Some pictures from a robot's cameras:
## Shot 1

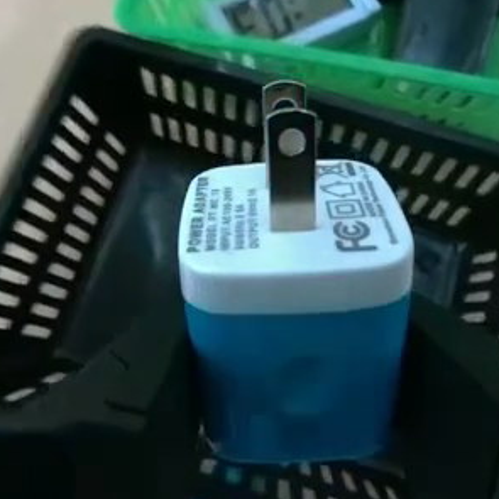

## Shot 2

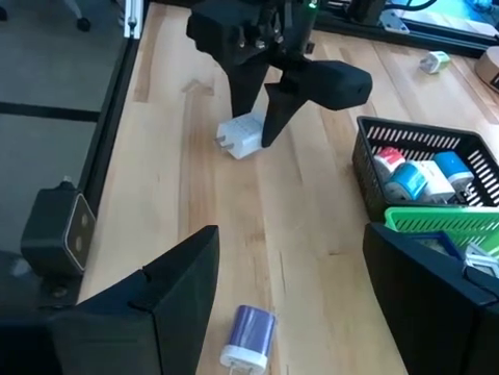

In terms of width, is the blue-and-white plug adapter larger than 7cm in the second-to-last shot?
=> No.
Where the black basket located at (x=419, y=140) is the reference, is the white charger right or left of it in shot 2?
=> Left.
